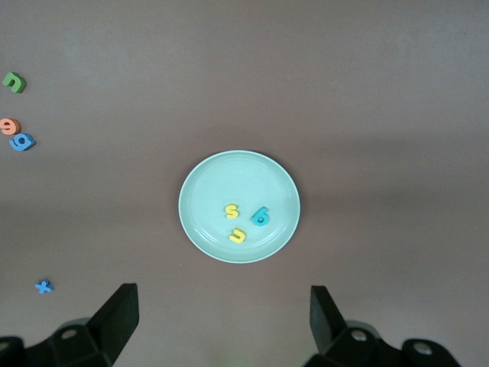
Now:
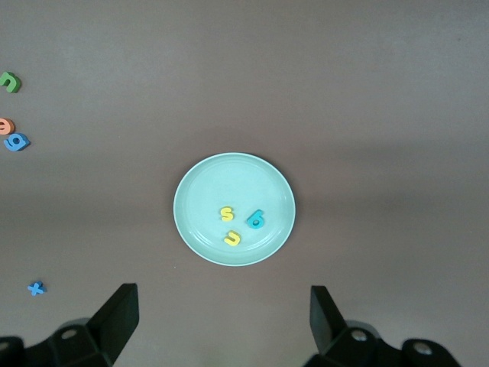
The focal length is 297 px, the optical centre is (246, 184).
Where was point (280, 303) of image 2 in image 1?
[285, 300]
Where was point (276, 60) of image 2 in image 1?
[279, 57]
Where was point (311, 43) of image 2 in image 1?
[315, 40]
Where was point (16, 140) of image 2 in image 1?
[21, 140]
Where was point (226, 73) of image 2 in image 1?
[230, 70]
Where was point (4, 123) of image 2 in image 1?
[9, 123]
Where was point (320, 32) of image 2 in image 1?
[324, 28]
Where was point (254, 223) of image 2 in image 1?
[259, 220]
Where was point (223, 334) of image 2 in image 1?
[229, 330]
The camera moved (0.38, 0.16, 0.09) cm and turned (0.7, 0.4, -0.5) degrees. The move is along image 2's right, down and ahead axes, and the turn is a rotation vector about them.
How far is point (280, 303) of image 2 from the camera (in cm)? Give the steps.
In image 1: (285, 300)
Lens distortion: small
Without the rotation = (285, 300) rotated by (-0.7, -0.4, 0.5) degrees = (282, 304)
Parallax in x = 282 - 280 = 2 px, too small to triangulate
Depth by eye ≈ 56.1 cm
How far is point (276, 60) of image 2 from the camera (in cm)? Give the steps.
In image 1: (279, 57)
Lens distortion: small
Without the rotation = (279, 57) rotated by (-0.7, -0.4, 0.5) degrees = (278, 62)
Parallax in x = 278 - 276 = 2 px, too small to triangulate
Depth by eye ≈ 43.5 cm
